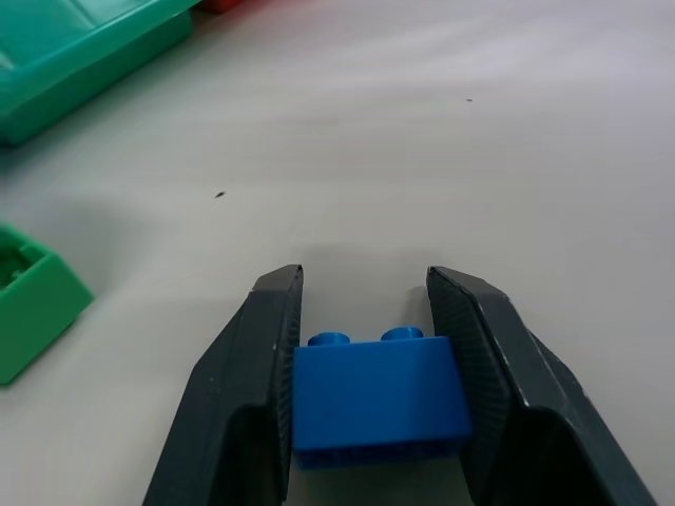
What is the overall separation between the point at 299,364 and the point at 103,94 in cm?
16.8

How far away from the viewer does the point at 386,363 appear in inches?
3.16

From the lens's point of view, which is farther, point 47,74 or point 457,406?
point 47,74

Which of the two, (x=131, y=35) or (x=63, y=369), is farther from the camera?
(x=131, y=35)

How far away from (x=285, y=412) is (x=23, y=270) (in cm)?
8.3

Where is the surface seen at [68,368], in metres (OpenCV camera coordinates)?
(-0.066, 0.028, 0.103)

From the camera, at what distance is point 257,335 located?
70 millimetres

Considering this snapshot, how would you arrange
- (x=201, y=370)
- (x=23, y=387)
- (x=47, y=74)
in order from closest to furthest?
(x=201, y=370) < (x=23, y=387) < (x=47, y=74)

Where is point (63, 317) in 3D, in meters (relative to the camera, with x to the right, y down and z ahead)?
(-0.067, 0.016, 0.103)

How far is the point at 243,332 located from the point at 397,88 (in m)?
0.136

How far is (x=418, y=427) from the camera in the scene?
0.235ft

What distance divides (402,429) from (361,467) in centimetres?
1.0

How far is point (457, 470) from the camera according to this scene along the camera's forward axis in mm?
71

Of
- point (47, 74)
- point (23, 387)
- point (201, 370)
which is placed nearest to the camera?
point (201, 370)

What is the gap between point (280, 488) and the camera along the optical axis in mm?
68

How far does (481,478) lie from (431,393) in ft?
0.050

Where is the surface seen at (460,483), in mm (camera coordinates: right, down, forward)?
(22, 39, 70)

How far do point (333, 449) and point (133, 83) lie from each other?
18.5 cm

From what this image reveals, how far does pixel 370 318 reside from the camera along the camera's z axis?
0.326ft

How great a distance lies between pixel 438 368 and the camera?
79 millimetres

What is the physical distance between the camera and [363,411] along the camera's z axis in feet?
0.242

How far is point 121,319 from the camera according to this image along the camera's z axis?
110mm

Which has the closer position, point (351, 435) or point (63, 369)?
point (351, 435)
